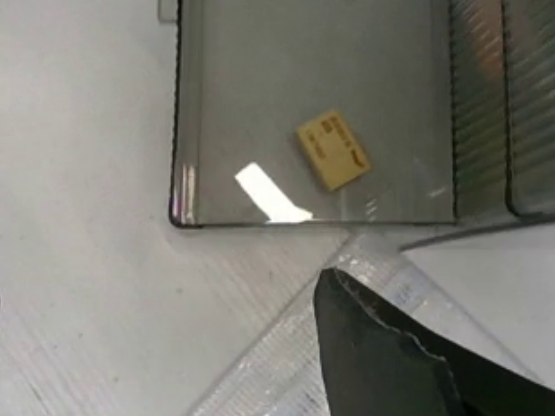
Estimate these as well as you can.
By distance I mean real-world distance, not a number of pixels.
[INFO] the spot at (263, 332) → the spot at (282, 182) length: 71 mm
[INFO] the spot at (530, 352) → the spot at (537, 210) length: 145 mm
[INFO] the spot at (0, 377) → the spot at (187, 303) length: 93 mm
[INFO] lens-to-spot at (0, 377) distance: 310 mm
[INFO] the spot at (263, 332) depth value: 326 mm
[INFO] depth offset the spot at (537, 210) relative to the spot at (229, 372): -107 mm
